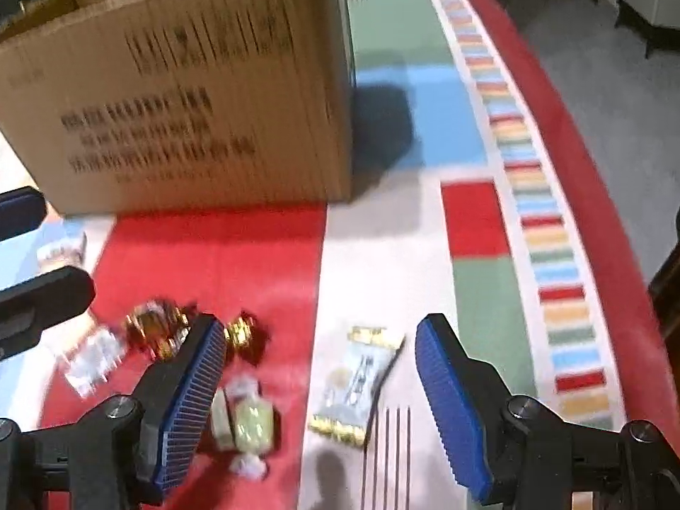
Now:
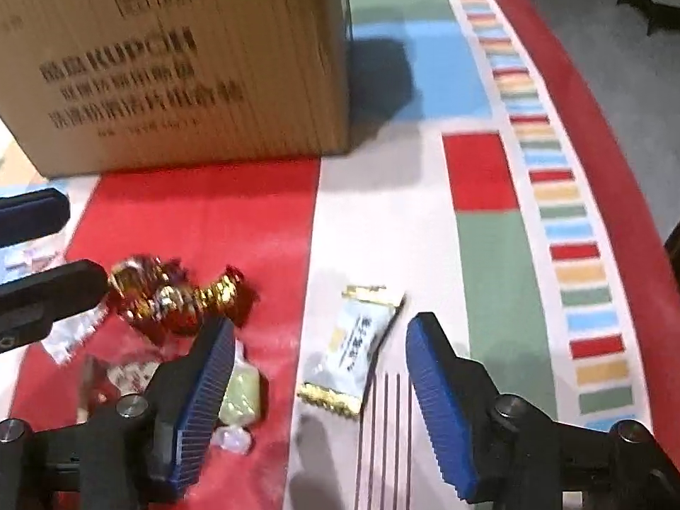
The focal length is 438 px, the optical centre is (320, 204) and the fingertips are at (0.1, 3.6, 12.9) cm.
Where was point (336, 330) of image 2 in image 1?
[342, 370]
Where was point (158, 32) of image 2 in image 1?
[175, 91]
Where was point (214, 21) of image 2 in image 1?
[228, 82]
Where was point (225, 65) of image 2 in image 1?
[238, 122]
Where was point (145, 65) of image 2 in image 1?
[163, 120]
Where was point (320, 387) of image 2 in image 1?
[328, 420]
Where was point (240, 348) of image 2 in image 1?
[254, 384]
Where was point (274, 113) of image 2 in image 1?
[284, 166]
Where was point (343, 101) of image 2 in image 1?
[347, 151]
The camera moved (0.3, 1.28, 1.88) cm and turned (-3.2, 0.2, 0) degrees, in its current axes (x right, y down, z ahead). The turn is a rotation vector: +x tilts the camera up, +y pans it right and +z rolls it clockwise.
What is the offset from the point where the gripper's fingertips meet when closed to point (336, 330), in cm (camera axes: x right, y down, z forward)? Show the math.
Match in image 1: (342, 370)
Lens distortion: too large to triangulate
Depth by eye ≈ 17.4 cm
Right of the camera ≈ 0.7 cm
Down from the camera ≈ 5.2 cm
Offset = (right, down, depth) - fingertips = (0.7, 5.2, 17.4) - (0.1, 3.6, 12.9) = (0.6, 1.6, 4.5) cm
Would closing now pinch that exact spot? no
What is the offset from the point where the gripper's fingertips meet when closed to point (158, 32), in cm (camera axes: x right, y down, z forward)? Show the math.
Match in image 1: (175, 91)
Lens distortion: too large to triangulate
Depth by eye ≈ 18.9 cm
Right of the camera ≈ -7.8 cm
Down from the camera ≈ -8.3 cm
Offset = (right, down, depth) - fingertips = (-7.8, -8.3, 18.9) - (0.1, 3.6, 12.9) = (-7.9, -11.9, 6.0) cm
Would closing now pinch that exact spot? no
